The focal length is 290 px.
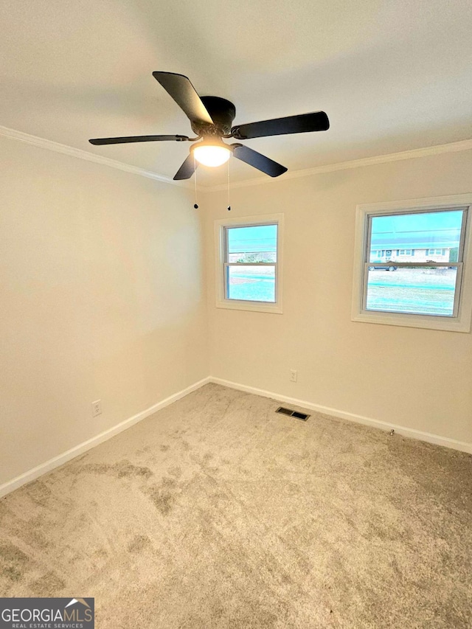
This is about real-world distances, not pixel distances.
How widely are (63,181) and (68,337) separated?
1.20m

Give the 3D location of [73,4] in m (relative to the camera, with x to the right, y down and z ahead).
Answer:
(-0.56, -1.06, 1.00)

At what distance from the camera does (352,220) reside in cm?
269

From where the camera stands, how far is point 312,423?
9.58 feet

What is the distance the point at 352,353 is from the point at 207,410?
64.3 inches

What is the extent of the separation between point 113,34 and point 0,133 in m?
1.27

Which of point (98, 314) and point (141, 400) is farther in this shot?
point (141, 400)

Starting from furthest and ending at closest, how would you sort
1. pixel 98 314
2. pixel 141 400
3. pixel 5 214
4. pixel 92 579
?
pixel 141 400 > pixel 98 314 > pixel 5 214 > pixel 92 579

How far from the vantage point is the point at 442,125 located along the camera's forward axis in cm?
192

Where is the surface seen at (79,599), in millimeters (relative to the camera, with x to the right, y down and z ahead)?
(-745, 1357, 1391)

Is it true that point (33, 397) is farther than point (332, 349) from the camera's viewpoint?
No

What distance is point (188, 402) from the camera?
3387 mm

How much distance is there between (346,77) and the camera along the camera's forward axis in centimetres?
141

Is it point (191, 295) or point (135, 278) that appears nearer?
point (135, 278)

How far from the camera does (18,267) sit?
2035 mm

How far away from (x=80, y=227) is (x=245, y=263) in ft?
5.82

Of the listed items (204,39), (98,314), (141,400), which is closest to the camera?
(204,39)

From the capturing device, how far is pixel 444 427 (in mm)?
2535

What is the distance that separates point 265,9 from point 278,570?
8.08 ft

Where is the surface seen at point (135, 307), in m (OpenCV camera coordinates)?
(-0.99, -0.06, 2.86)

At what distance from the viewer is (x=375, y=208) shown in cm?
257

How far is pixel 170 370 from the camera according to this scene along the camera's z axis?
131 inches

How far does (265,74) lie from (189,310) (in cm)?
251
